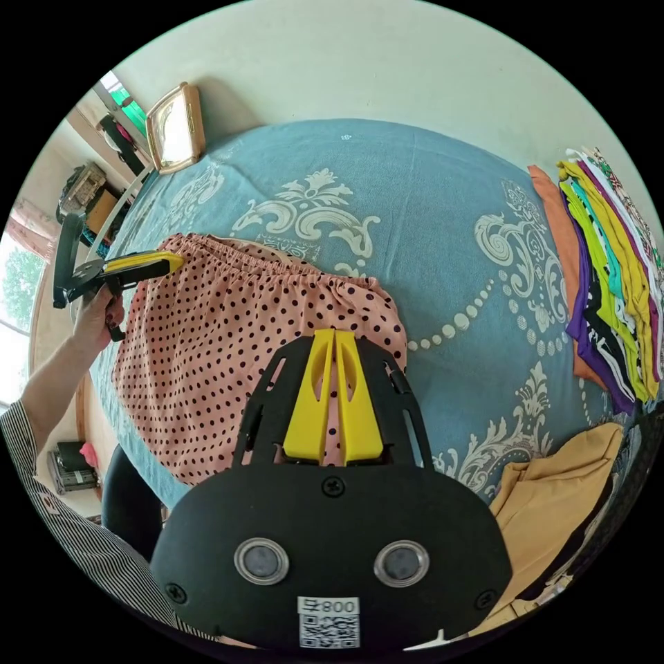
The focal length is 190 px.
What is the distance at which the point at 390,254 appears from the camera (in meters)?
0.253

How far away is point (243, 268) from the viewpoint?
27.1 centimetres

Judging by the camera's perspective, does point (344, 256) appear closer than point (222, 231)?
Yes

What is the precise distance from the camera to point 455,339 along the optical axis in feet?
0.711

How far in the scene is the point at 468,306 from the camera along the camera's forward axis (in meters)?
0.221

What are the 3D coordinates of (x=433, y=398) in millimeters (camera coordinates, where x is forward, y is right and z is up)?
(208, 117, -72)

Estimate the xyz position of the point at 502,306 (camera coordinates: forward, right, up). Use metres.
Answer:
(0.211, 0.237, 0.046)

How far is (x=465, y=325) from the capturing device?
0.218 meters

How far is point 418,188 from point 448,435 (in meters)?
0.389

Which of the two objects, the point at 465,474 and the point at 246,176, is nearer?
the point at 465,474

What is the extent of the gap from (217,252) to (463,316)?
1.306ft

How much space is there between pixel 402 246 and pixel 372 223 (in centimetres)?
6.1

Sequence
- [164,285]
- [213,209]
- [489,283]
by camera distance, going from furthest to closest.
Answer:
[213,209]
[164,285]
[489,283]

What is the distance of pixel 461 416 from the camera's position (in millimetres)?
196

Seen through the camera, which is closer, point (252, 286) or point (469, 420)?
point (469, 420)

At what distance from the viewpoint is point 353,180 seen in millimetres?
289

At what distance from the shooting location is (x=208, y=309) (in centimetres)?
26.6

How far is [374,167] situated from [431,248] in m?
0.215

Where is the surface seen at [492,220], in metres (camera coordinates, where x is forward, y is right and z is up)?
(0.234, 0.275, 0.206)

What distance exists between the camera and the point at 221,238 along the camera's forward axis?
297 mm

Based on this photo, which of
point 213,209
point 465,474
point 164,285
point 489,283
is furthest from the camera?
point 213,209

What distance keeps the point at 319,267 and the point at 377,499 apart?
271 mm

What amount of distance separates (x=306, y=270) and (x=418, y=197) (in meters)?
0.234
